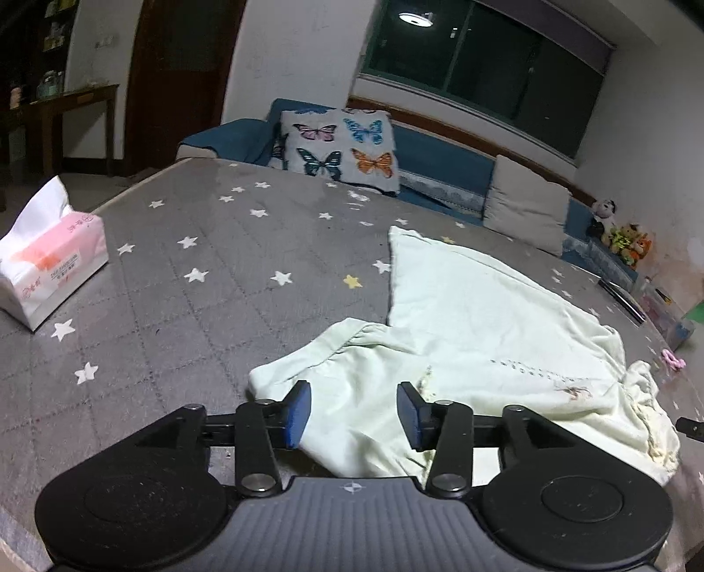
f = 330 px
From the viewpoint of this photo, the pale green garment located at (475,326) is 35.2 centimetres away.
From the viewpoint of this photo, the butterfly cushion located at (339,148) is 150.5 centimetres away.
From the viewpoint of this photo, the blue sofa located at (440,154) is 176.0 centimetres away.
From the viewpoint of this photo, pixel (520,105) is 213.9 centimetres away.
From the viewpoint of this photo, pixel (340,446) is 17.7 centimetres away.
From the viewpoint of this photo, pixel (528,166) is 216.6 centimetres away.
